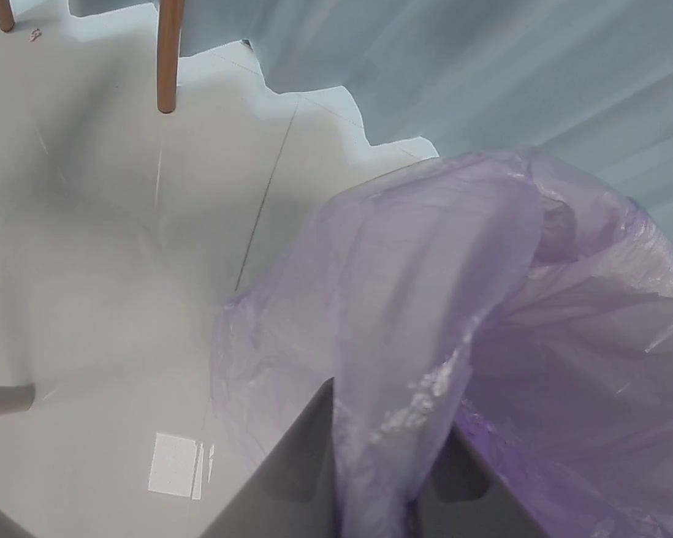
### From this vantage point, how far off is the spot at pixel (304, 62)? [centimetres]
The camera is 41.6 centimetres from the spot at pixel (304, 62).

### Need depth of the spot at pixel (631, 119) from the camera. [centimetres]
Looks like 36.6 centimetres.

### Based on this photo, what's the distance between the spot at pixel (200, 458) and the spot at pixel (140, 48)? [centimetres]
Approximately 57.1 centimetres.

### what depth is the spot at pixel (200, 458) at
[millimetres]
About 333 millimetres.

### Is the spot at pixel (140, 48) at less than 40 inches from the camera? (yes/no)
Yes.

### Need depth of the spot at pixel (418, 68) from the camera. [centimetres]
Roughly 38.3 centimetres from the viewpoint.

